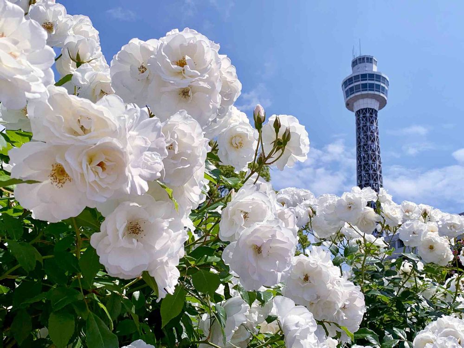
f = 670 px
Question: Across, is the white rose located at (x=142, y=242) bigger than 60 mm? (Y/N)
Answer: Y

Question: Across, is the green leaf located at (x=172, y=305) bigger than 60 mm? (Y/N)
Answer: N

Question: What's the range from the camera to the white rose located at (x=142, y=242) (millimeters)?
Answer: I'd estimate 645 mm.

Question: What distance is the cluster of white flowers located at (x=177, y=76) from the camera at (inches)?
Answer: I'd estimate 29.4 in.

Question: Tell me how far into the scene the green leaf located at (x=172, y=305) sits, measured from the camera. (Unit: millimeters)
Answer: 785 mm, roughly.

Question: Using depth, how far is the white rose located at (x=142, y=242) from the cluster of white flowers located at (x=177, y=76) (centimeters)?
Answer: That's roughly 20.4 cm.

